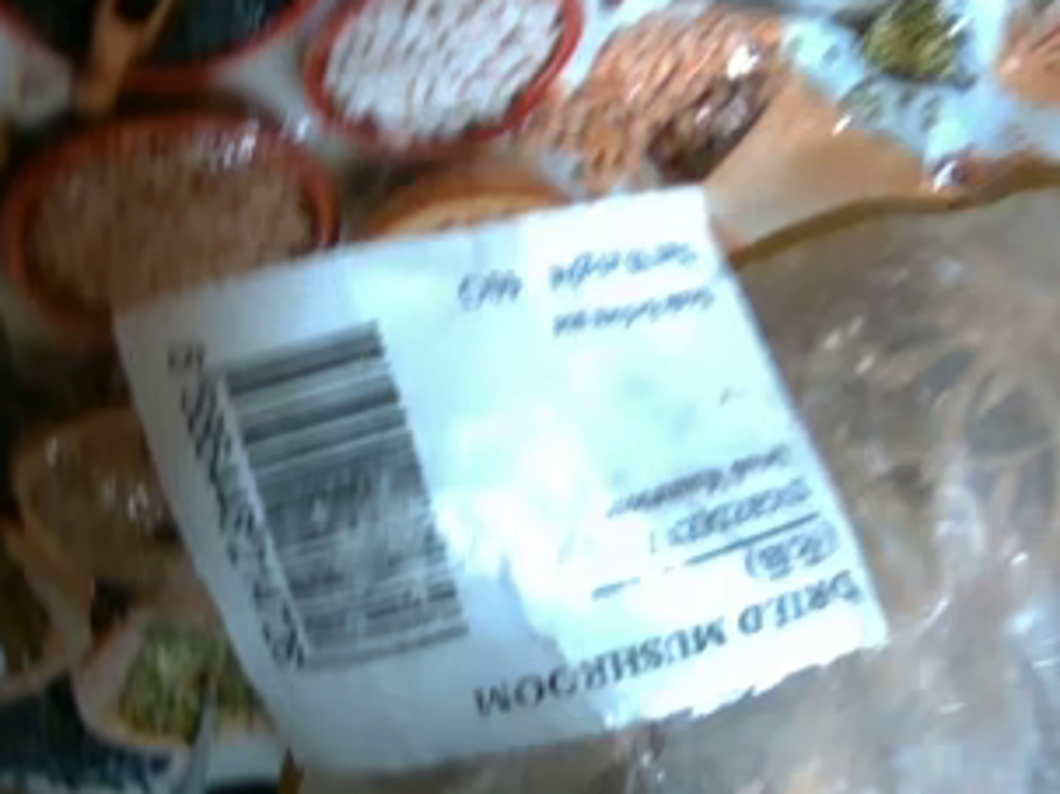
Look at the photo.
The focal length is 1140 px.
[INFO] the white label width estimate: 49mm
